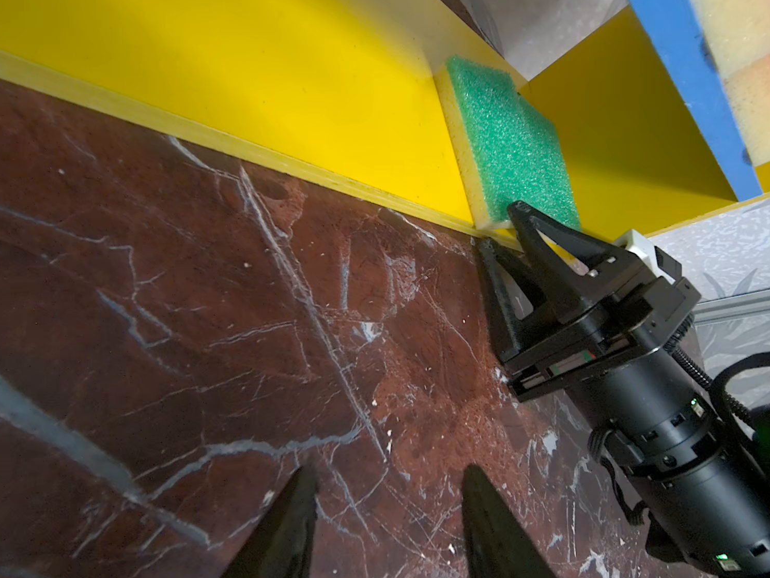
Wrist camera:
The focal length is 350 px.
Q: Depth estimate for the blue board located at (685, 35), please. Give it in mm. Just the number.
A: 110
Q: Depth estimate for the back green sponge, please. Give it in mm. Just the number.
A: 269
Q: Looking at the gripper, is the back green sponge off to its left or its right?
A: right
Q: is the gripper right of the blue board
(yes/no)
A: no
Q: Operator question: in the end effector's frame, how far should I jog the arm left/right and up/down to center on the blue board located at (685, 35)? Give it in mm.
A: 96 to the right, then 105 up
